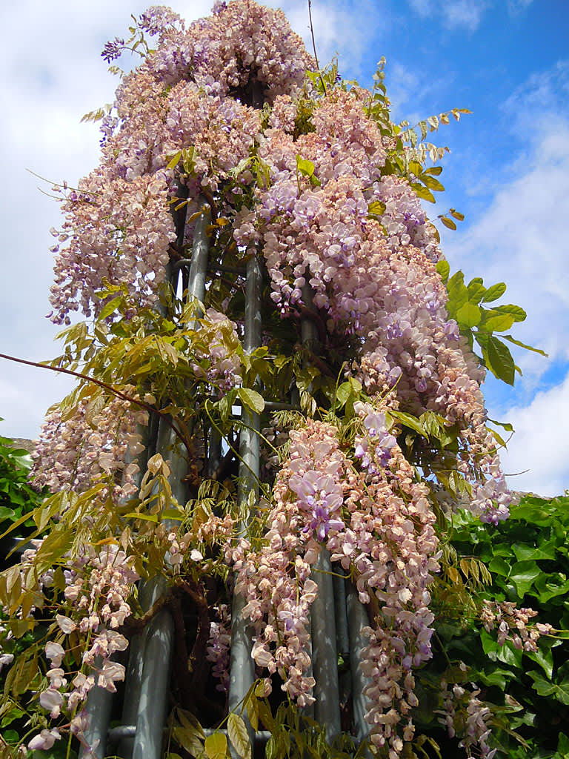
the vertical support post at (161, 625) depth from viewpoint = 136.3 centimetres
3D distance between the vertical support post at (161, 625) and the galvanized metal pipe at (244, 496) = 29.2 centimetres
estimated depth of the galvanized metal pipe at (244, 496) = 148.2 centimetres
